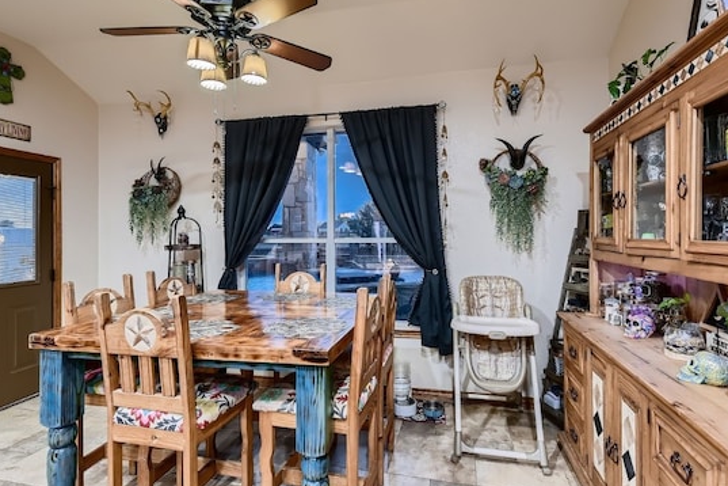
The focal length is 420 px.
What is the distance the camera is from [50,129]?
12.7 feet

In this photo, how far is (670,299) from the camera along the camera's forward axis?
2066mm

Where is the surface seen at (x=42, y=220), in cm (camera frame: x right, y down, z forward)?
(-293, -20, 379)

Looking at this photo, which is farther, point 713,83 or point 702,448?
point 713,83

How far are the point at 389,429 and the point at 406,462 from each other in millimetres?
211

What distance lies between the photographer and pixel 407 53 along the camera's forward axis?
346cm

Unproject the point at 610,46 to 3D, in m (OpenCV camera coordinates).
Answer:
(1.89, -1.50, 3.21)

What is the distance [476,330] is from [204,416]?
1.67m

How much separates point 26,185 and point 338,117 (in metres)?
2.82

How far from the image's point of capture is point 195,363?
182 centimetres

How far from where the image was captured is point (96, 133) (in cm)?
439

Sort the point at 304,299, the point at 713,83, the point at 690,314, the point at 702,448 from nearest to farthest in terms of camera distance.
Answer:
the point at 702,448
the point at 713,83
the point at 690,314
the point at 304,299

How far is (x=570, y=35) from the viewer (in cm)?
316

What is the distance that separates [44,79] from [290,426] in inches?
156

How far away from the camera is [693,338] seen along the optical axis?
5.88ft

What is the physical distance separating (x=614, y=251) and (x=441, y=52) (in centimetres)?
208

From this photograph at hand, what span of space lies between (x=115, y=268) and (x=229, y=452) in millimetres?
2637

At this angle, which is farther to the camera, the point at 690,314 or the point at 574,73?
the point at 574,73

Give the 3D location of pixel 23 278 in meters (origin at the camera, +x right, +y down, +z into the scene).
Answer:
(-2.97, 0.31, 3.63)

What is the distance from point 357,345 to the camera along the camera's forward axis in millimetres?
1771

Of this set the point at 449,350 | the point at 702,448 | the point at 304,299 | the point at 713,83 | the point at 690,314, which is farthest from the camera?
the point at 449,350

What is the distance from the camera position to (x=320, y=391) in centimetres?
170

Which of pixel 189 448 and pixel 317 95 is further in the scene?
pixel 317 95
